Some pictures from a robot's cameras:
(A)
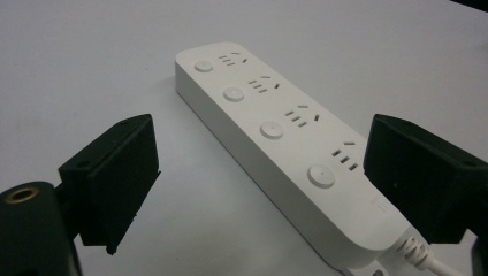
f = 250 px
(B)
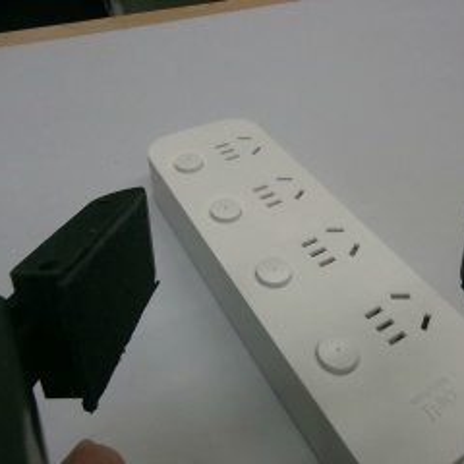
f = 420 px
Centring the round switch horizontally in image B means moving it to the left.
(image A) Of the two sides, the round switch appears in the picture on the right.
